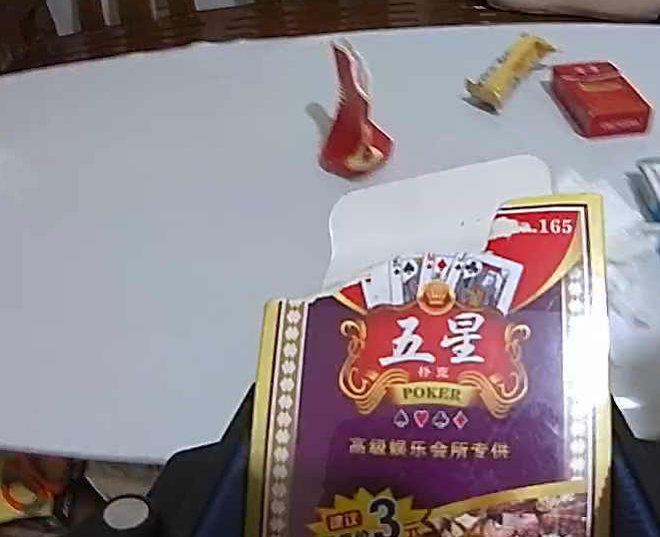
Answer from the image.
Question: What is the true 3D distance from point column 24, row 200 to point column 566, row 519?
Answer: 49.7 cm

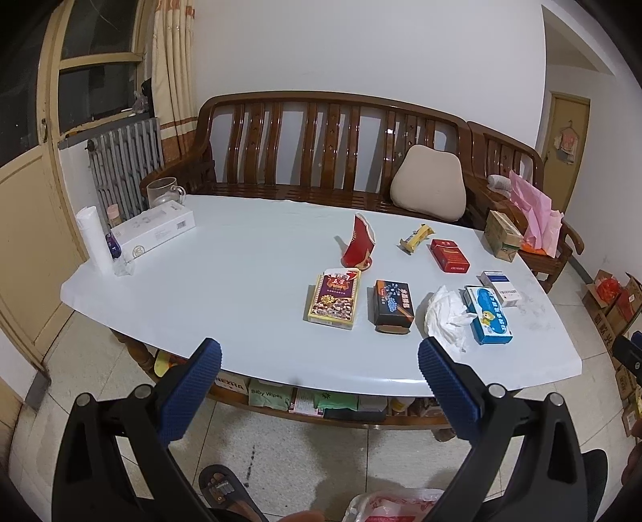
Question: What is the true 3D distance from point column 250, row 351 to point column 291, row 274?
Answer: 15.7 cm

